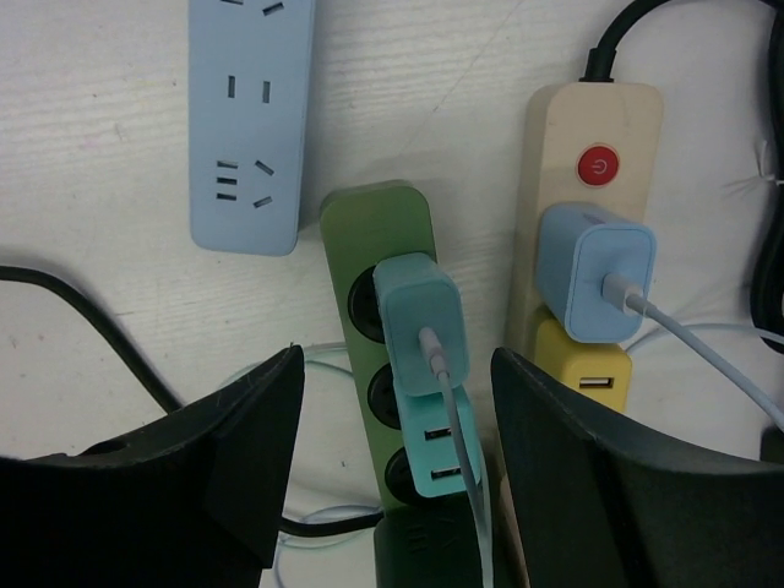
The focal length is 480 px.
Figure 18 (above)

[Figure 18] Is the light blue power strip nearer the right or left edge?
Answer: left
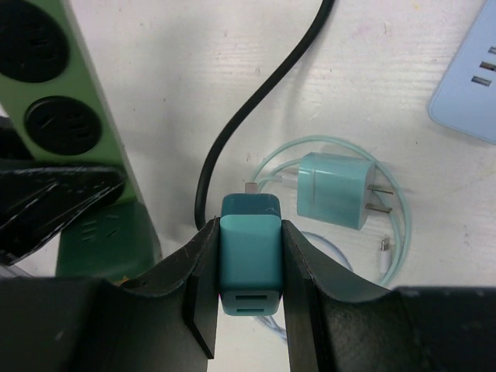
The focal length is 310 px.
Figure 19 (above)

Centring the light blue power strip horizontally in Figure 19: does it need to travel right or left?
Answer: left
